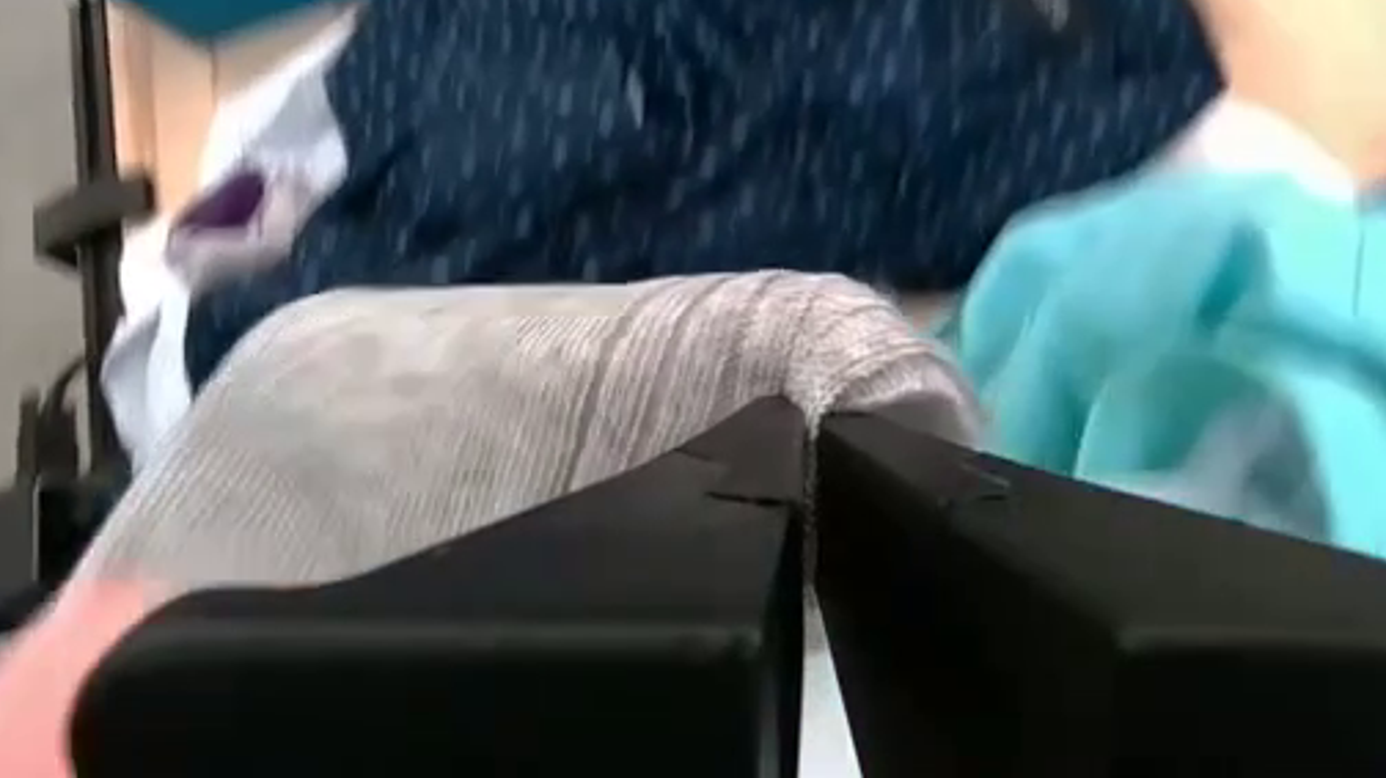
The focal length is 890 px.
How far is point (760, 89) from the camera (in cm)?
31.9
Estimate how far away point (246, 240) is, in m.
0.373
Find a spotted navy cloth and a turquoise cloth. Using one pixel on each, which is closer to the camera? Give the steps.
Spotted navy cloth: at (785, 64), depth ≈ 32.5 cm
Turquoise cloth: at (1205, 320), depth ≈ 22.8 cm
Comparison: 22.8 < 32.5
Closer to the camera: turquoise cloth
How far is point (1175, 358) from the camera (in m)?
0.224
